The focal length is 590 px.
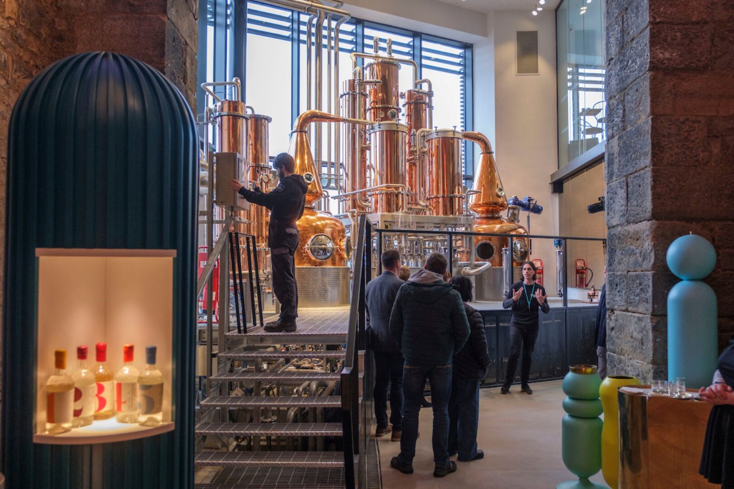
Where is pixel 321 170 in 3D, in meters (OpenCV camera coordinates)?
(-0.90, -1.47, 11.70)

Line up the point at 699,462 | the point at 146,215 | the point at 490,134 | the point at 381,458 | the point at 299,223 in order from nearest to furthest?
the point at 146,215 → the point at 699,462 → the point at 381,458 → the point at 299,223 → the point at 490,134

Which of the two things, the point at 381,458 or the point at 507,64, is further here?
the point at 507,64

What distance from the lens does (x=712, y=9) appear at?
3.32 metres

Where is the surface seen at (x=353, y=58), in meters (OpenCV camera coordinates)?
(-0.27, -3.70, 11.72)

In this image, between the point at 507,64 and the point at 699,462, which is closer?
the point at 699,462

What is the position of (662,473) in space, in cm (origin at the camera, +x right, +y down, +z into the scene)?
(132, 102, 263)

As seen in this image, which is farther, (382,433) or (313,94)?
(313,94)

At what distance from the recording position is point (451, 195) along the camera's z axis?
9.62 m

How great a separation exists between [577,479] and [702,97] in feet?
8.48

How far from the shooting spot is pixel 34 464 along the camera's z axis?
6.70 feet

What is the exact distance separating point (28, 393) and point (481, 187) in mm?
9422

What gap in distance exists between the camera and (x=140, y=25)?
3.24 metres

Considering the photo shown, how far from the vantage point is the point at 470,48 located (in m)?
16.1

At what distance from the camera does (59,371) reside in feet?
6.85

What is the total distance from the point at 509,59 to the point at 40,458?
50.2ft

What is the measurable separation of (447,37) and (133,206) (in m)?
14.8

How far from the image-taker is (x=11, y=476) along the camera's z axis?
6.80 ft

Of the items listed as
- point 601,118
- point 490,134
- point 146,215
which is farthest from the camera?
point 490,134

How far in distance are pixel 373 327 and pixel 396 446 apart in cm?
99

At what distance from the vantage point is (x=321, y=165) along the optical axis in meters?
10.6

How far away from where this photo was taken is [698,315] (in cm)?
292

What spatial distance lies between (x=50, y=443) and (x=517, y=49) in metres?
15.6
